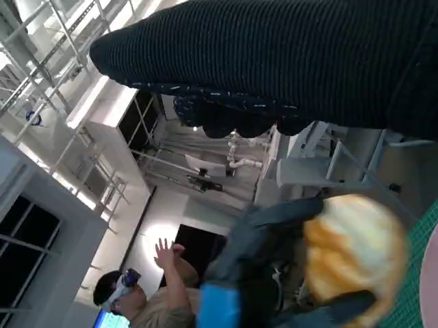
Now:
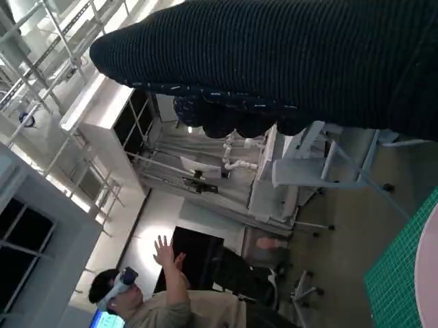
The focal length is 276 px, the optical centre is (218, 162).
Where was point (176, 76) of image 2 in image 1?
on the gripper
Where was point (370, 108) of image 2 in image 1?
on the gripper
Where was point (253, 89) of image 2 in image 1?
on the gripper
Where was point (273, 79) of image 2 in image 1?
on the gripper
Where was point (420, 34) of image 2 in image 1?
on the gripper
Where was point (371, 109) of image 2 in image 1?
on the gripper
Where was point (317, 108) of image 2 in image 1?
on the gripper
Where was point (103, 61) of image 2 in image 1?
on the gripper
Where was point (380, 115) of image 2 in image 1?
on the gripper
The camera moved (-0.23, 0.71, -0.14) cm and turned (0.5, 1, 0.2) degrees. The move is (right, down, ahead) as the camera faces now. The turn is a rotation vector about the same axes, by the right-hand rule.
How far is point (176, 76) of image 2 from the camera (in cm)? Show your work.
Same point in image 1: it moves with the camera, so can't triangulate
Depth by eye ≈ 8.5 cm
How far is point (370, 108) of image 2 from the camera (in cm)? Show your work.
Same point in image 1: it moves with the camera, so can't triangulate
Depth by eye ≈ 7.0 cm
